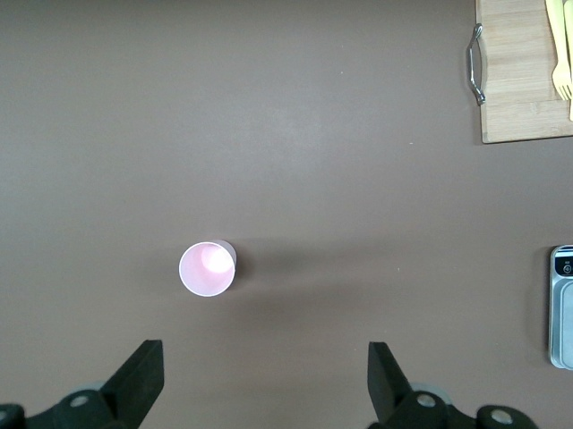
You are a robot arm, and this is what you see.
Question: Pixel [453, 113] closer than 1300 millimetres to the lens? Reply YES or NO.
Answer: YES

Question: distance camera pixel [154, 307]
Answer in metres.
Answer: 0.560 metres.

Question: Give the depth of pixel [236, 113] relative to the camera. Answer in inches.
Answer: It's about 20.9 inches away.

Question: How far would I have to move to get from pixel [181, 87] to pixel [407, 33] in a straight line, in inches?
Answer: That's roughly 14.0 inches.

